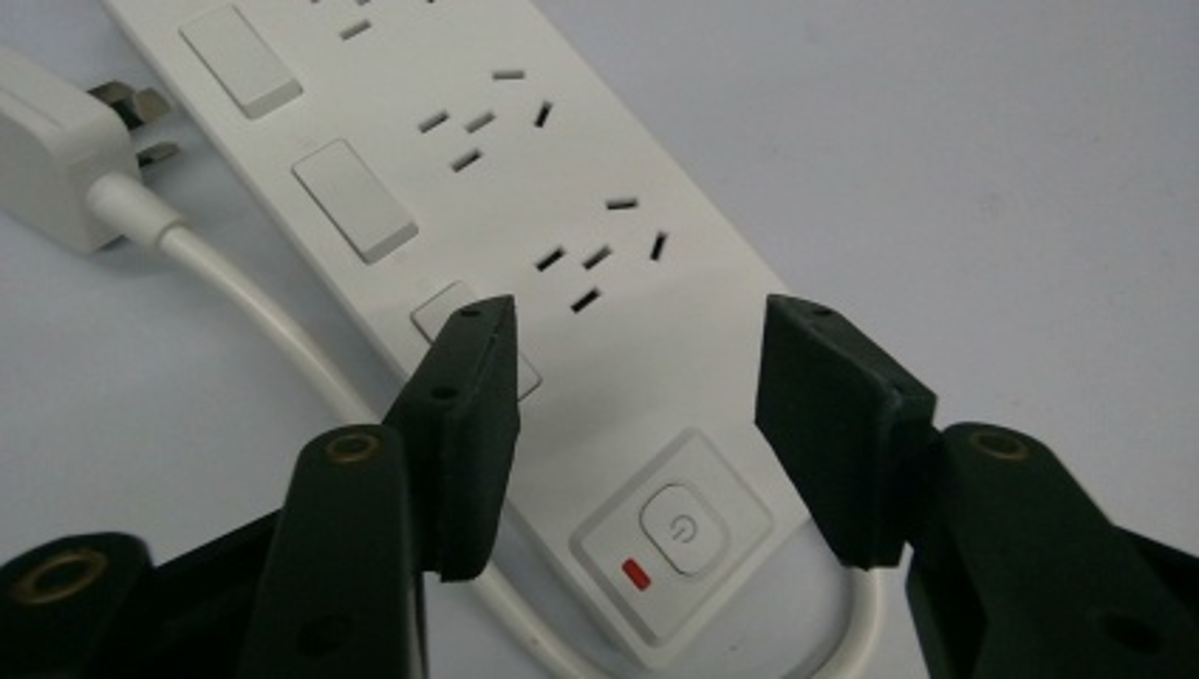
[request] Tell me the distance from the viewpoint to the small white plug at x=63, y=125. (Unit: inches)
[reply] around 4.8 in
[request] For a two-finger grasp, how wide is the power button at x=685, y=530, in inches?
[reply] around 0.7 in
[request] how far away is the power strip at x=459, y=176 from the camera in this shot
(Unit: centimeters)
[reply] around 14.4 cm
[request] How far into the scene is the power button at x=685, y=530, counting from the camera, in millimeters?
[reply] around 130 mm
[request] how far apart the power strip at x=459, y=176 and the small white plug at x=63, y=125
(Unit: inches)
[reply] around 3.0 in
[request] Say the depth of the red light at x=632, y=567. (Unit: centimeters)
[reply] around 12.6 cm
